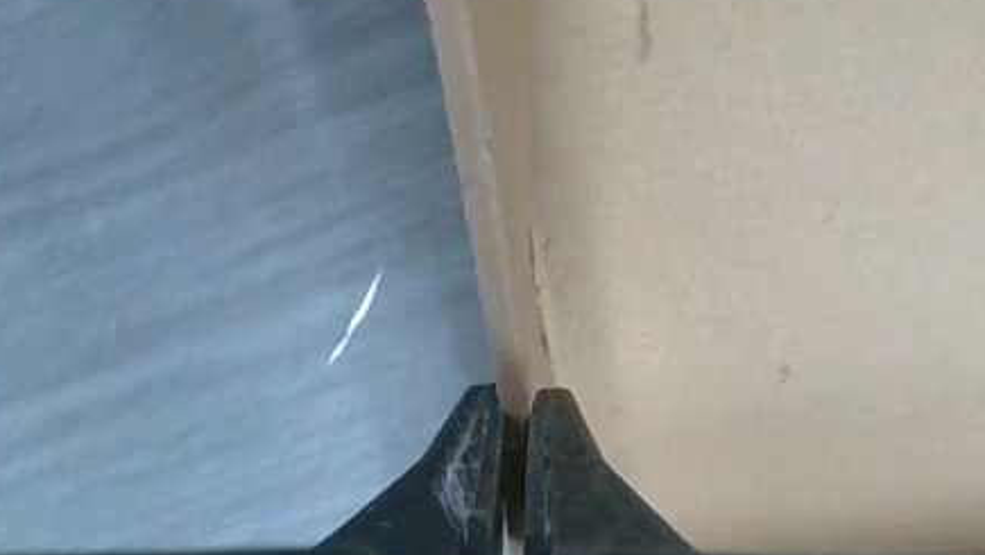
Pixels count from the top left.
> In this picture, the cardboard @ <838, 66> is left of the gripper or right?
right
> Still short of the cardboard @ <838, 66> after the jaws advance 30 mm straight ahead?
yes
